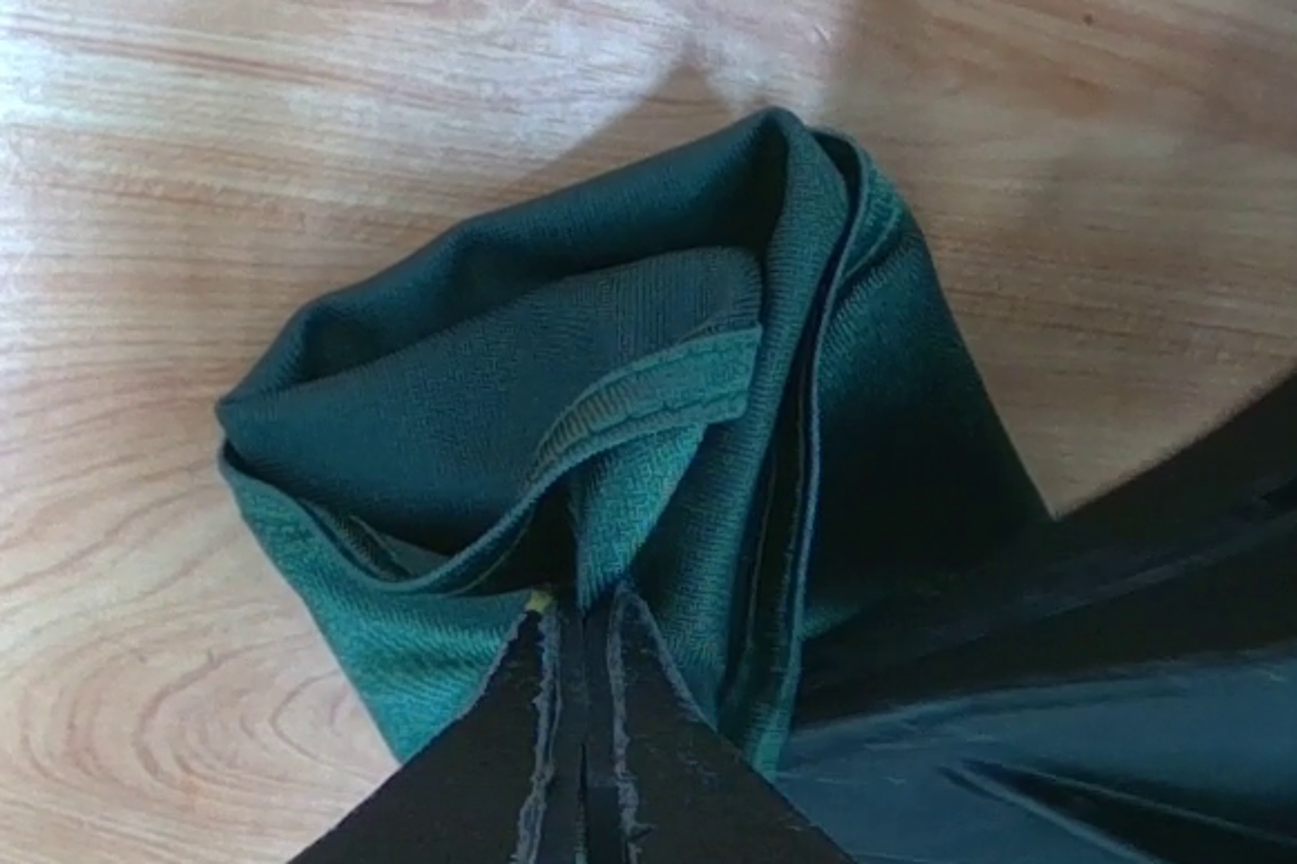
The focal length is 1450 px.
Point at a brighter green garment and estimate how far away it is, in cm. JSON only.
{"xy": [648, 385], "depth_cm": 13.5}
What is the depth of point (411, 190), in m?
0.16
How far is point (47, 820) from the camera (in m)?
0.18
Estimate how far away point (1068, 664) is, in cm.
13.5
